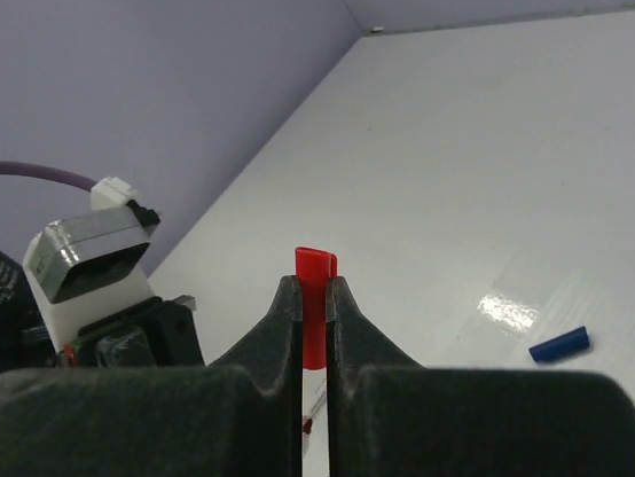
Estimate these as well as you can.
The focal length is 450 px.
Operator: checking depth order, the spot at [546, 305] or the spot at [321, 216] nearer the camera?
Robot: The spot at [546, 305]
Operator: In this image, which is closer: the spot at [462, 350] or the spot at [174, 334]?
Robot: The spot at [174, 334]
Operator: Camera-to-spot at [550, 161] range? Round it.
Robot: Around 0.43 m
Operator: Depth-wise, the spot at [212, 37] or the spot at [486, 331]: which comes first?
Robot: The spot at [486, 331]
